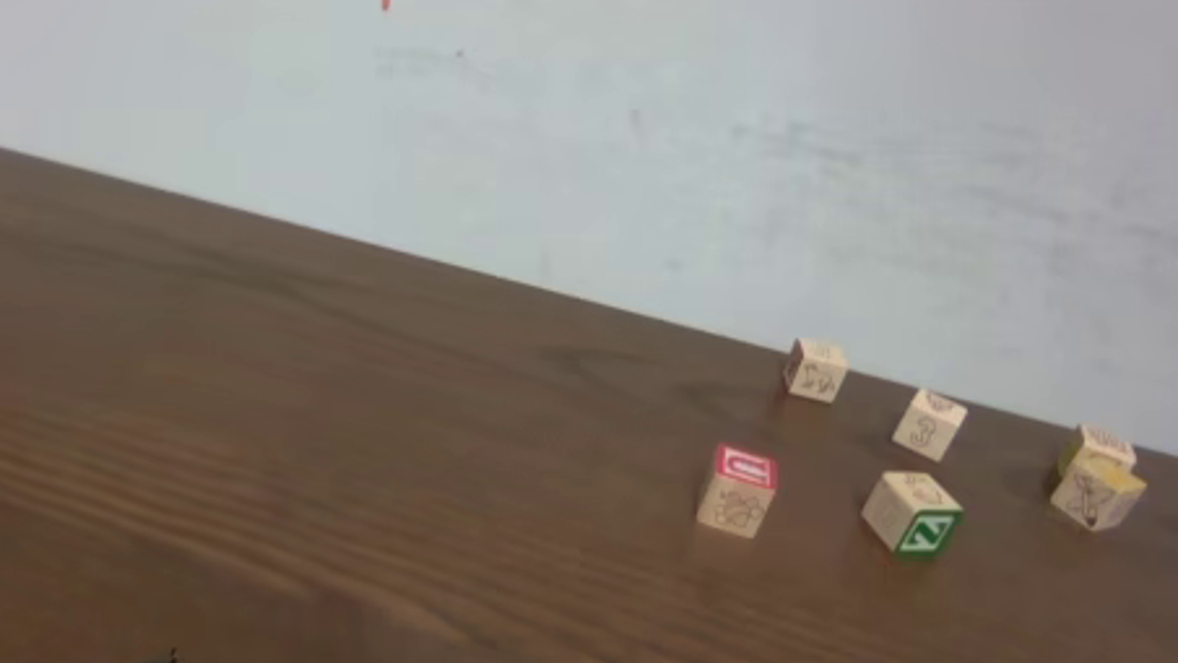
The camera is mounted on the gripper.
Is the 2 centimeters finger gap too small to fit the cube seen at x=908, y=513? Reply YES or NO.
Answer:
YES
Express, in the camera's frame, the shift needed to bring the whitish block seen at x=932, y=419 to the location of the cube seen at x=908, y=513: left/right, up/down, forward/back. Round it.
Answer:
left: 6 centimeters, then down: 5 centimeters, then back: 9 centimeters
